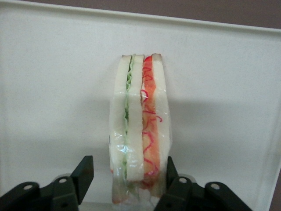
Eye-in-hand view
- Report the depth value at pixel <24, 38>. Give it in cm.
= 19.0
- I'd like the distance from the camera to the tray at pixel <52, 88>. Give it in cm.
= 20.2
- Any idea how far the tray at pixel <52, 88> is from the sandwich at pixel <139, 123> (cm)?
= 13.0
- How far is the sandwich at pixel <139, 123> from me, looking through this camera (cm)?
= 13.3
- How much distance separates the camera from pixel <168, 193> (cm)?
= 9.4
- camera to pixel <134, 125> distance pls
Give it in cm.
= 13.3
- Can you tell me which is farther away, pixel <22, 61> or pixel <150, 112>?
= pixel <22, 61>
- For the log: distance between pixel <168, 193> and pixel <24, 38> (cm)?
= 21.5
